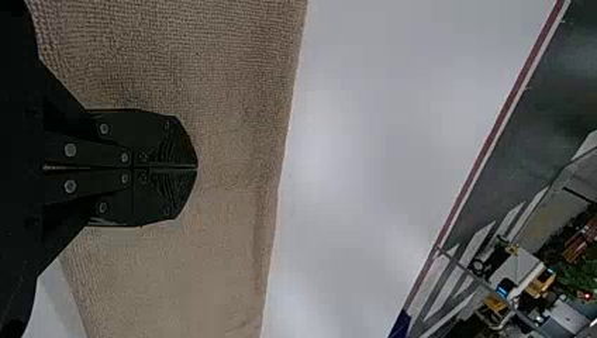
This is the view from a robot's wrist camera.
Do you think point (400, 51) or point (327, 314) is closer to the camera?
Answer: point (400, 51)
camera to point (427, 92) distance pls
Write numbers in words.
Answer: thirty-three centimetres
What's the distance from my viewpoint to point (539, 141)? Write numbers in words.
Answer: three hundred fifty-nine centimetres
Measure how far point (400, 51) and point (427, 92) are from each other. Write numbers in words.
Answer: eight centimetres
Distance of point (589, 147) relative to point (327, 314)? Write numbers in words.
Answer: seven hundred one centimetres
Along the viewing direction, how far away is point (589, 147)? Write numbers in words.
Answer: five hundred thirty-one centimetres
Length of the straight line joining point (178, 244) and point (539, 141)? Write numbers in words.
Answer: four hundred forty-nine centimetres
